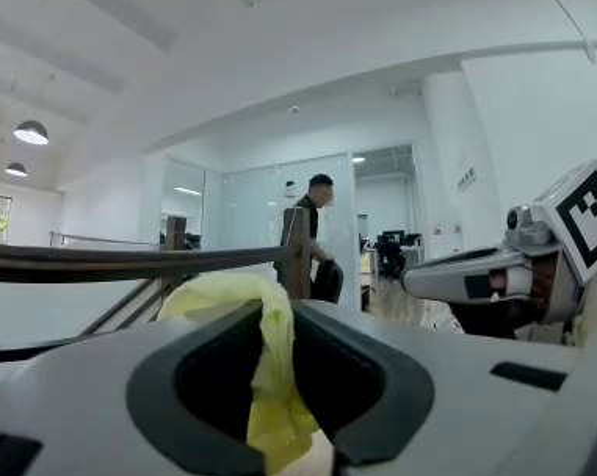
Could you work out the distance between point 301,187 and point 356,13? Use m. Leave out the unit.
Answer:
2.66
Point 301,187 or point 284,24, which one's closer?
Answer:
point 284,24
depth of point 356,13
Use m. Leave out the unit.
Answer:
1.34
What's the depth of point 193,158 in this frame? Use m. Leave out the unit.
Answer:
3.76
